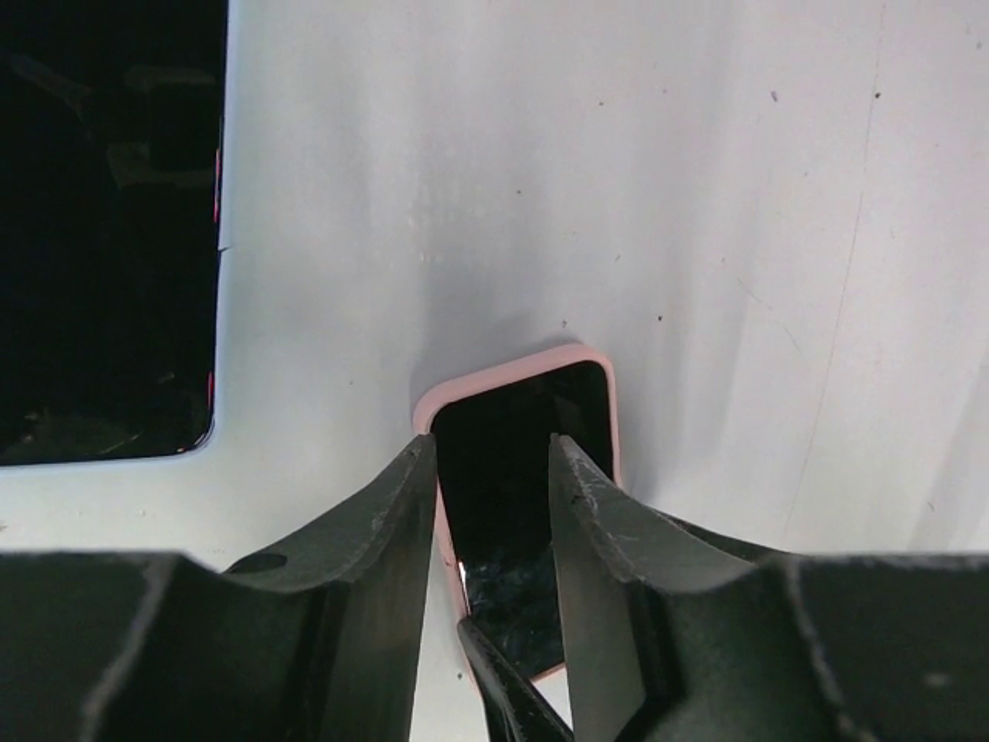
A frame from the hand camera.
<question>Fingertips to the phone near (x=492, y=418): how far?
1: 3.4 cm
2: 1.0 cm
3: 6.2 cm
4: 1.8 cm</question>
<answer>3: 6.2 cm</answer>
